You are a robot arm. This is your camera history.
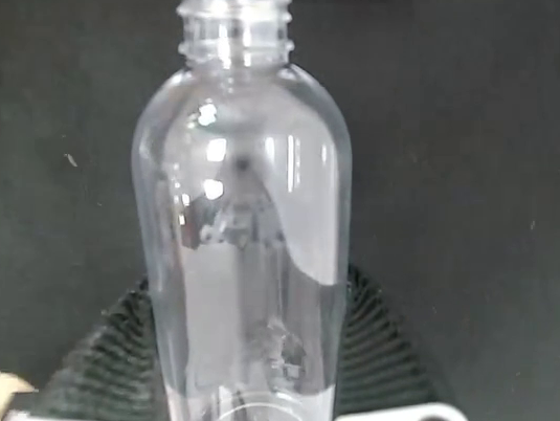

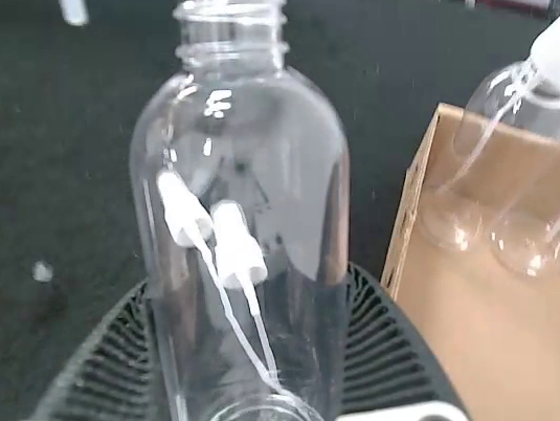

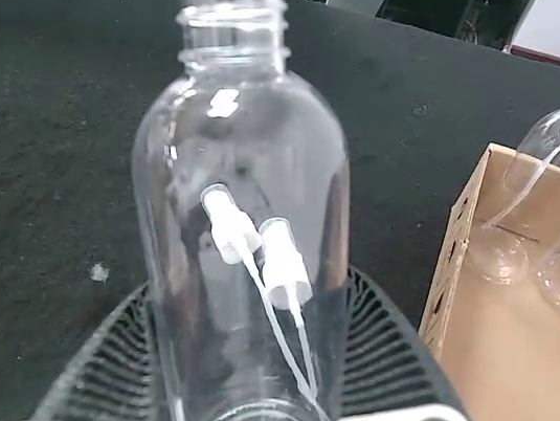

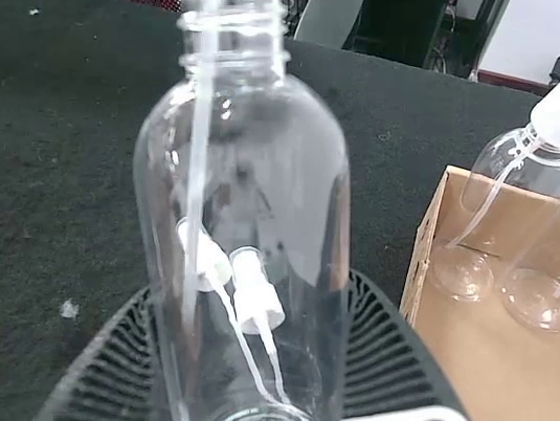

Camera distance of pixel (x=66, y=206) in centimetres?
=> Depth: 26.3 cm.
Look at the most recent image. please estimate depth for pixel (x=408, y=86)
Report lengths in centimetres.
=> I'd estimate 36.4 cm.
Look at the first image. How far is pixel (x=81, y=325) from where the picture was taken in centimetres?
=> 17.6 cm or so.
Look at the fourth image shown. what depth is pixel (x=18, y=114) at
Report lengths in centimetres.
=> It's roughly 31.2 cm from the lens.
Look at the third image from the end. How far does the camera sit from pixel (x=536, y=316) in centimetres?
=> Maybe 22.4 cm.
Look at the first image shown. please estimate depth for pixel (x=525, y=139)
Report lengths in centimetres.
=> The depth is 18.1 cm.
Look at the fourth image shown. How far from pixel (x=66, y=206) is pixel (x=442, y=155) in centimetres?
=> roughly 23.3 cm
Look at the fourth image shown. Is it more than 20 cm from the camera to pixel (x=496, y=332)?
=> yes
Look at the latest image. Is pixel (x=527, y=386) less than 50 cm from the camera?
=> yes
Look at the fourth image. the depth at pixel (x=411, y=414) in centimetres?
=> 8.1 cm, roughly.
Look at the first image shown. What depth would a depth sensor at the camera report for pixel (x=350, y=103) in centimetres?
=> The depth is 16.6 cm.
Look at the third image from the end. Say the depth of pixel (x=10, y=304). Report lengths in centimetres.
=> I'd say 20.8 cm.
